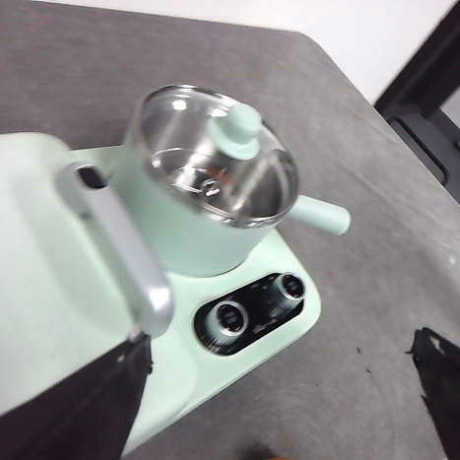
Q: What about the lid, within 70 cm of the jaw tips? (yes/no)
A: Yes.
